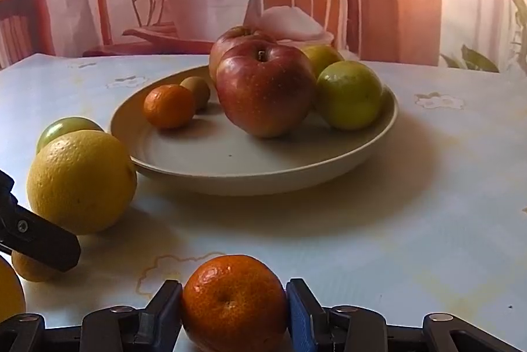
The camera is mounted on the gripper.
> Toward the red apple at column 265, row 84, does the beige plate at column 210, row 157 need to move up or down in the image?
up
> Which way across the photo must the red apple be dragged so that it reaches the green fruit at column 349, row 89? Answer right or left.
right
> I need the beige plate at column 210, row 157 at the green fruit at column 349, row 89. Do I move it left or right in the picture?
right
